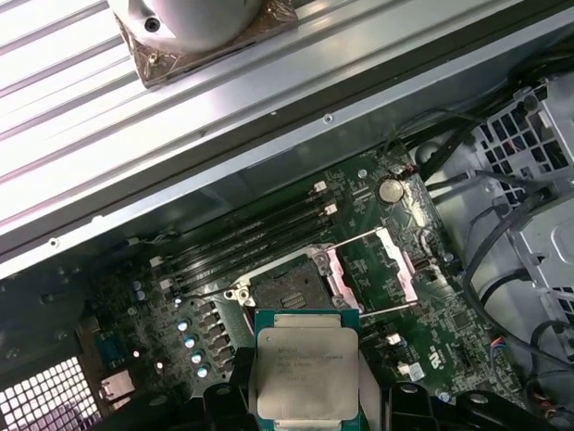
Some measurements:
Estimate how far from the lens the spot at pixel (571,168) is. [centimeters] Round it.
24 centimeters
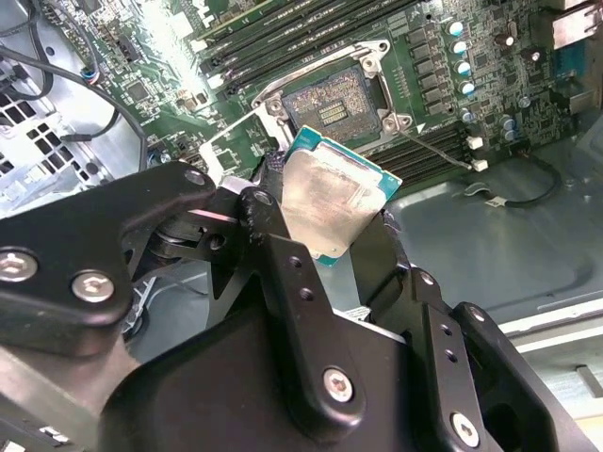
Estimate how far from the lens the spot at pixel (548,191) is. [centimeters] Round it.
25 centimeters
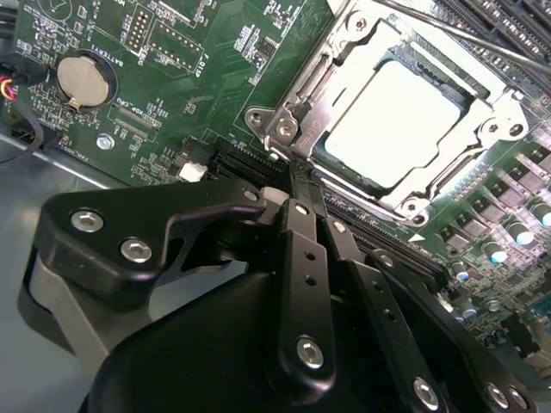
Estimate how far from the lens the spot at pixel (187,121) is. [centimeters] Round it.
15 centimeters
